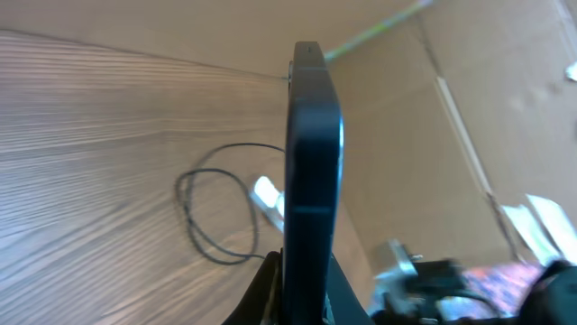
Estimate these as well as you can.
further back: the surface at (354, 103) or the surface at (70, 180):
surface at (354, 103)
the surface at (391, 221)-the surface at (103, 22) closer to camera:
surface at (103, 22)
the surface at (165, 84)-the surface at (560, 20) closer to camera:
surface at (165, 84)
range the surface at (560, 20) to the surface at (165, 84) (centimetres):
100.2
the surface at (515, 13) camera distance (centimetres):
80.7
